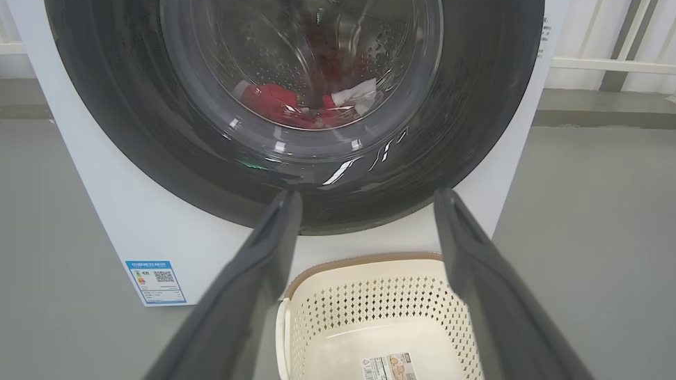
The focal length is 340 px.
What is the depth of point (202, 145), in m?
0.385
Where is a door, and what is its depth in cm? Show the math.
Pixel: (485, 75)
Opposite edges: (65, 68), (532, 68)
Size in the image = 532 - 65 = 467 px
Real size: about 45.9 cm
Depth = focal length * real size / size in the image = 340 * 45.9 / 467 = 33.4 cm
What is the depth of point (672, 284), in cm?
65.2
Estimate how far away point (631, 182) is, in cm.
93.5
